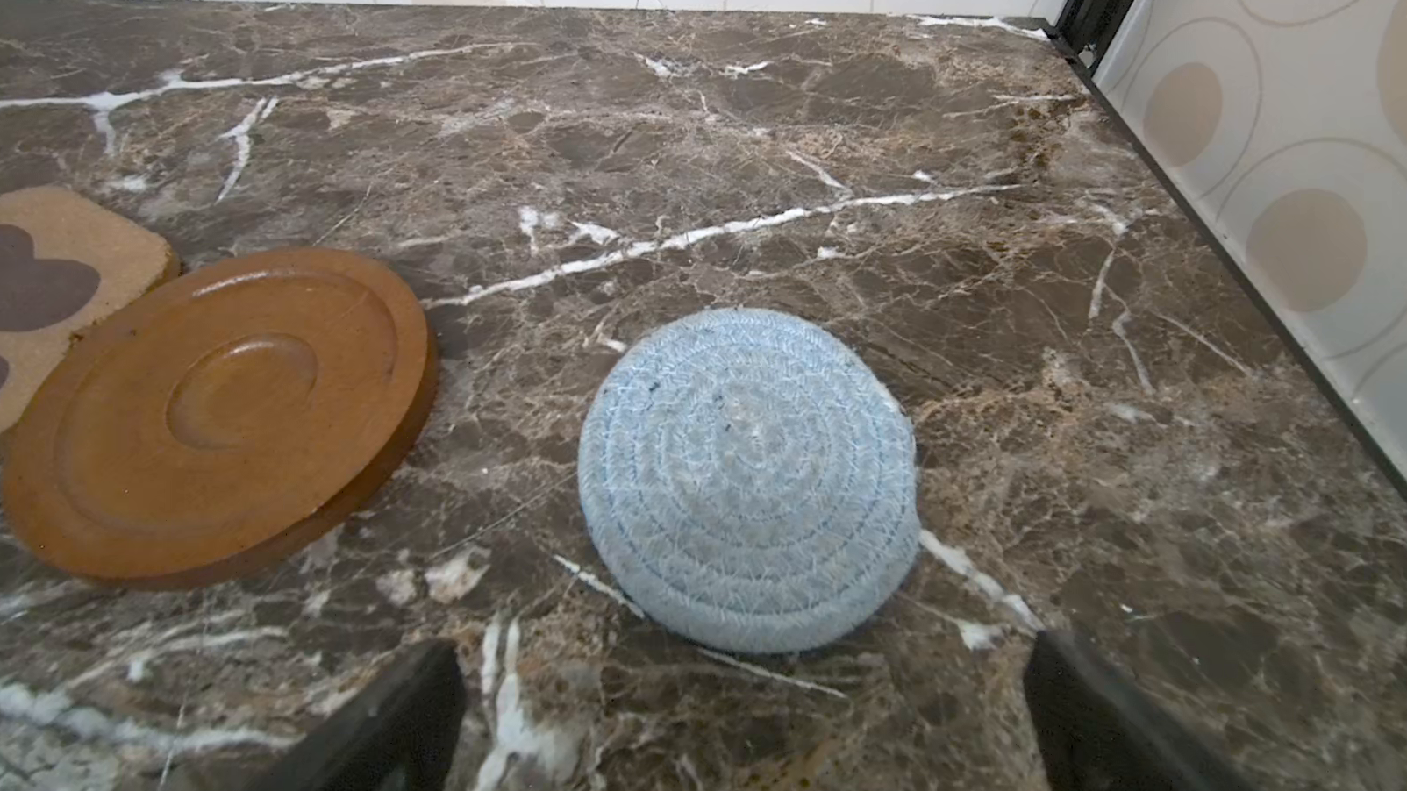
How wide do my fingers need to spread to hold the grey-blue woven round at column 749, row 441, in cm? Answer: 10.2 centimeters
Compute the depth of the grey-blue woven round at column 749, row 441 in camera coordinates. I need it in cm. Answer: 18.8 centimeters
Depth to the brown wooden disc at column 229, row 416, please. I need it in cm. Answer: 18.1 centimeters
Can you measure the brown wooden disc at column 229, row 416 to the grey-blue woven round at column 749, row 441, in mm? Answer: 160 millimeters
